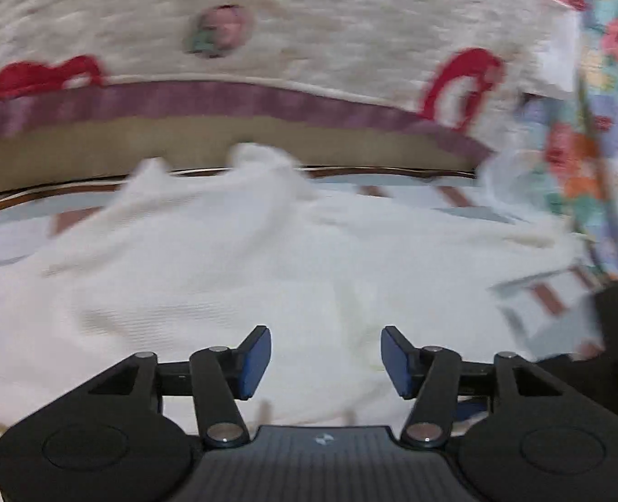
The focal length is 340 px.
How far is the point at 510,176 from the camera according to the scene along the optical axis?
646mm

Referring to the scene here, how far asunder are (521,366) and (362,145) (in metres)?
0.506

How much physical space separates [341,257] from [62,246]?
0.980ft

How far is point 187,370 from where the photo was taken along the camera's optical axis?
0.306ft

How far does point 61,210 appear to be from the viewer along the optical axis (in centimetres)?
33.9

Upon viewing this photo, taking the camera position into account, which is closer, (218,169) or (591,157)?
(218,169)

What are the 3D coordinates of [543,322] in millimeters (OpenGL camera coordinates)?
(349, -106, -418)

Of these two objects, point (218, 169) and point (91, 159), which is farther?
point (218, 169)

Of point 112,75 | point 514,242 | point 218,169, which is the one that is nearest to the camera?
point 112,75

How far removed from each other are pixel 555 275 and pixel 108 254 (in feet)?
2.319

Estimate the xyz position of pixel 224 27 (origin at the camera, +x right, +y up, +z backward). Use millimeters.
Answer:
(-99, 259, -327)

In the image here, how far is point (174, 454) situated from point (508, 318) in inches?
18.15

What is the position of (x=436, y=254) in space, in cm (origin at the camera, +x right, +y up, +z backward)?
(16.5, -0.4, -42.4)

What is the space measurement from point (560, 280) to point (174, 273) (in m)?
0.640

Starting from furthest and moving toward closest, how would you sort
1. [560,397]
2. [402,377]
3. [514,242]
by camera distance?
[514,242] > [402,377] > [560,397]

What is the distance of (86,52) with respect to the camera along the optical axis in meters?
0.271

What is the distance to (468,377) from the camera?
0.088 meters

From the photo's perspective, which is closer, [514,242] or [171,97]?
[171,97]

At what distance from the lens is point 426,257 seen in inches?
16.28

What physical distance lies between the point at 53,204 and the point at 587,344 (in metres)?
0.811

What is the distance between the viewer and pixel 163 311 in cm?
26.1

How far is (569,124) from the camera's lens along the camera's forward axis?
57.4 cm

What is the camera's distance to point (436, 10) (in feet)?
1.299
